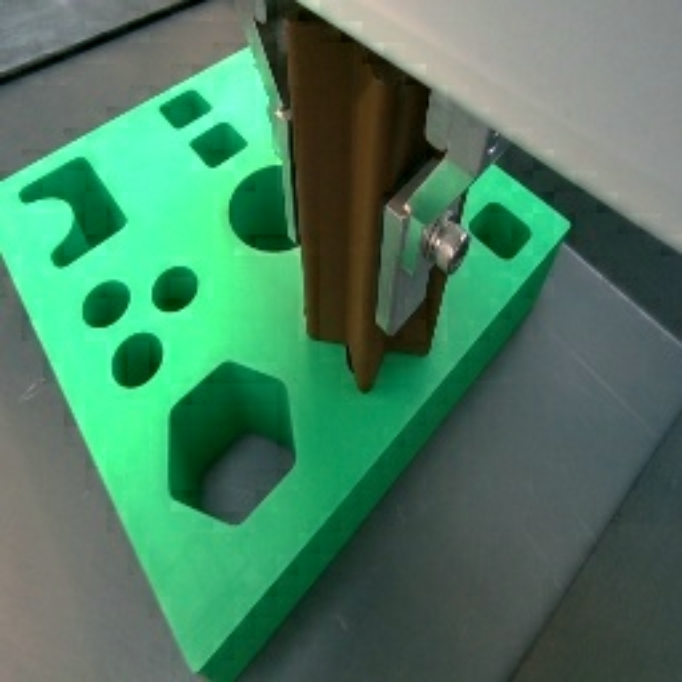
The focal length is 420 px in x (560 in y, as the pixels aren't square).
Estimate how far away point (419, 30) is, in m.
0.07
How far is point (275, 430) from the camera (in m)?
0.20
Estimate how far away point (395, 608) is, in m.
0.18
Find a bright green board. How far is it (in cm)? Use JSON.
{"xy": [155, 190], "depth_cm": 22.7}
